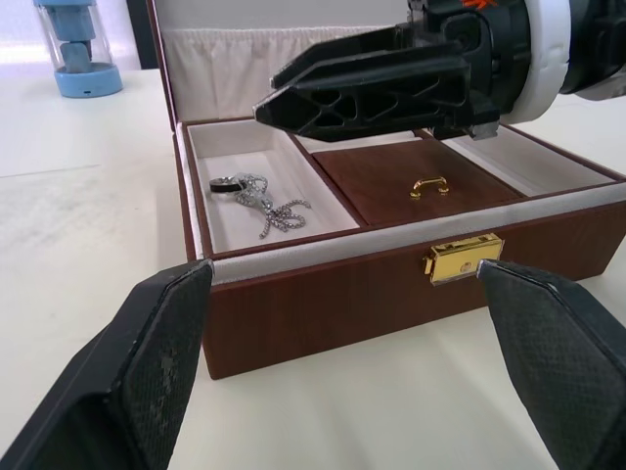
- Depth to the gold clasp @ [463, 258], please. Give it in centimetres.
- 16.1 cm
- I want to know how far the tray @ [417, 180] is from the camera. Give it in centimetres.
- 18.7 cm
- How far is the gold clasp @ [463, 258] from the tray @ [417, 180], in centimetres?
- 4.7 cm
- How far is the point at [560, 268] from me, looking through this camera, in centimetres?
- 20.0 cm
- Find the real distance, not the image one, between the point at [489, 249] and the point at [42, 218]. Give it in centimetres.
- 29.1 cm
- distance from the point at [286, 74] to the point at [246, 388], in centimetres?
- 13.5 cm
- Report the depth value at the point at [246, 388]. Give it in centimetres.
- 16.1 cm
